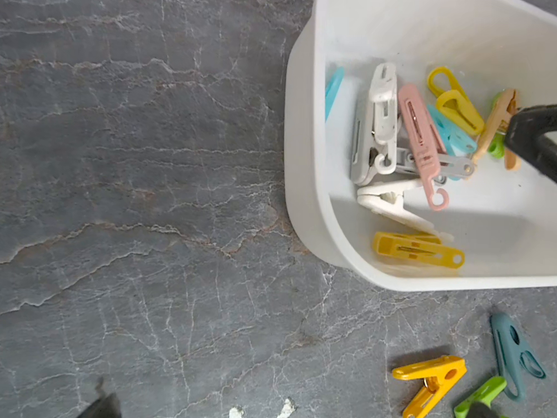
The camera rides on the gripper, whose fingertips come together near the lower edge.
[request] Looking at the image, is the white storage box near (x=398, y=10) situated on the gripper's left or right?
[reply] right
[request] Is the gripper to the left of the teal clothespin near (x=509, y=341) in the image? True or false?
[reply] true
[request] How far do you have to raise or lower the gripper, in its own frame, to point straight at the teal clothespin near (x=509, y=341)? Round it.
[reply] down: 11 cm
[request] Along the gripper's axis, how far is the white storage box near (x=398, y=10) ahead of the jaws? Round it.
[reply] ~19 cm
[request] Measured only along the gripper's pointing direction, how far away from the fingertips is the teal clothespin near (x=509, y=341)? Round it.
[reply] ~13 cm
